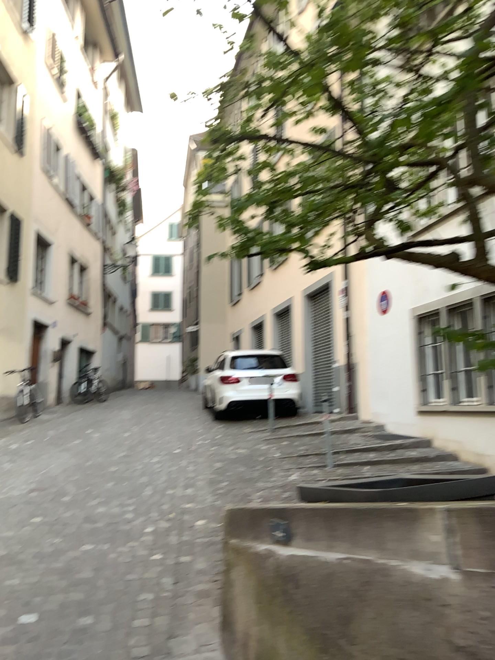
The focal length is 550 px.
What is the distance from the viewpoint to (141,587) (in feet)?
10.2

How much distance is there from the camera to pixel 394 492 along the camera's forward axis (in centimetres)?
223

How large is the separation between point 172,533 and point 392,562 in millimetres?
2737

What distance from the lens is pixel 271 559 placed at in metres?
2.15

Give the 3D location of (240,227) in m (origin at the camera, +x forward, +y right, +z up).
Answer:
(2.50, -0.04, 0.46)

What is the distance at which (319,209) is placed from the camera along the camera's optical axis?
2.30 meters

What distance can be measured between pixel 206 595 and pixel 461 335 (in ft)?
6.40

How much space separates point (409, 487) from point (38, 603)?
2085mm

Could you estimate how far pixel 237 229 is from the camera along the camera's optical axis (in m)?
2.54

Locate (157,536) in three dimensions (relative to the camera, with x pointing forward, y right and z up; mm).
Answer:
(3930, -650, -1483)

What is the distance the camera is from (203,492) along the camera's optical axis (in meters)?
4.97

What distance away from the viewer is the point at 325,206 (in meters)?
2.28

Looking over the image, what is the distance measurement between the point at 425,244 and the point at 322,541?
137 cm

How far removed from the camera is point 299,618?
6.42 feet

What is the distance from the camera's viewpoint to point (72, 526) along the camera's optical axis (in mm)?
4141

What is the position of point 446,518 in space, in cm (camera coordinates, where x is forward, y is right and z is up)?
(138, 49, -47)
